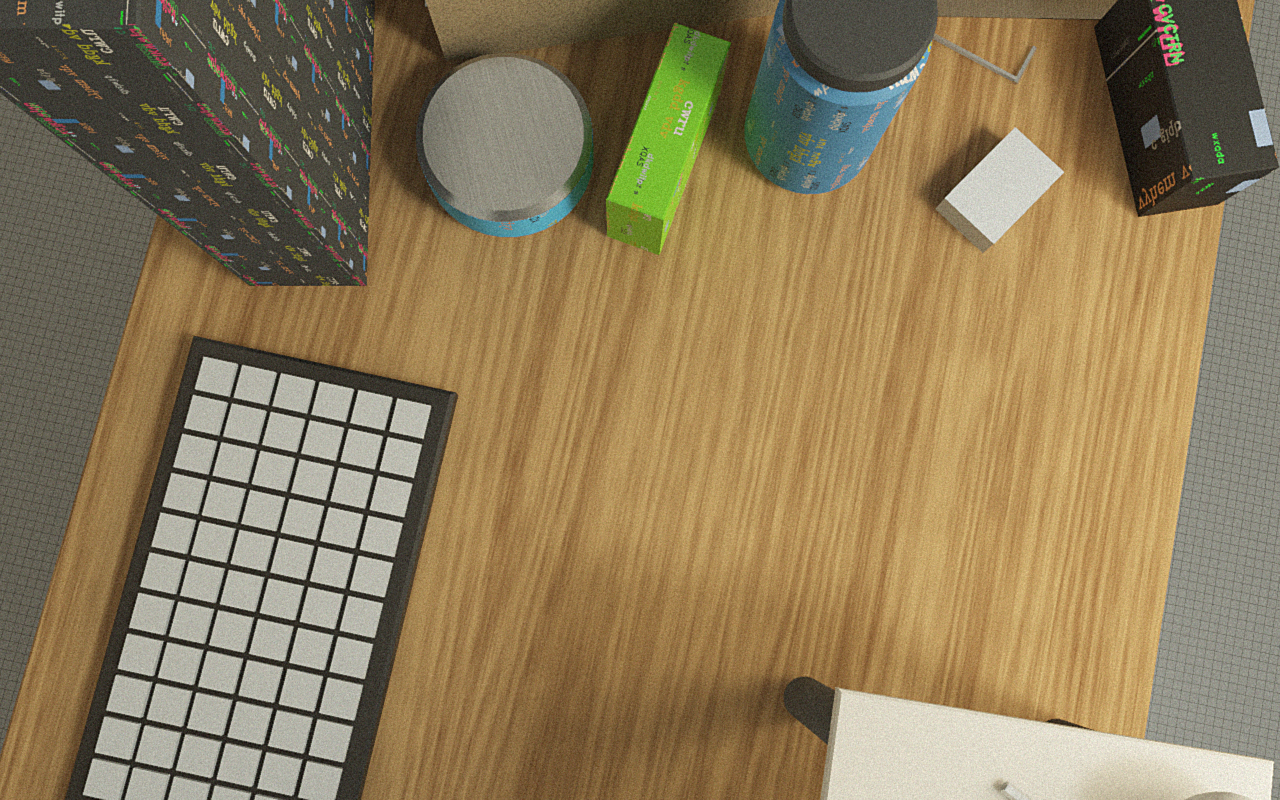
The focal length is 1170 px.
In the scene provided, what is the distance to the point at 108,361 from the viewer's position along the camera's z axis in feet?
4.350

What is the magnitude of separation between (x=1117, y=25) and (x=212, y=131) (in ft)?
1.446

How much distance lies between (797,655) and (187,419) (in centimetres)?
31.1

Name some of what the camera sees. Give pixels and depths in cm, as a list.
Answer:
- box (1184, 102): 54.2 cm
- block (999, 190): 57.6 cm

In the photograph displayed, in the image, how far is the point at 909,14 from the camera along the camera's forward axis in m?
0.459

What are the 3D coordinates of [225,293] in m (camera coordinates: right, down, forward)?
(-0.206, -0.053, 0.579)

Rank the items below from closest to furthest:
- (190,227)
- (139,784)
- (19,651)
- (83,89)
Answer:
(83,89), (190,227), (139,784), (19,651)

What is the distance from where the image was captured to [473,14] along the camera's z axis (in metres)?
0.554

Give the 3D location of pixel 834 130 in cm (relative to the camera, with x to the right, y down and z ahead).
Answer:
(8.4, -11.6, 50.2)

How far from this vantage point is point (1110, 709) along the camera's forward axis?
21.96 inches

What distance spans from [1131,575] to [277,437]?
1.366 ft

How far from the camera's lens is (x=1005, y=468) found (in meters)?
0.574

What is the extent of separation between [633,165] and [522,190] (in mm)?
58

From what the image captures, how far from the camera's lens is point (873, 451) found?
1.882 ft

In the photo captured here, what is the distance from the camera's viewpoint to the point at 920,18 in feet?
1.507

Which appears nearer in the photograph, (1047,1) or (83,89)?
(83,89)

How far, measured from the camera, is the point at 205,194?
43.9cm

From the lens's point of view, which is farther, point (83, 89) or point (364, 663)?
point (364, 663)
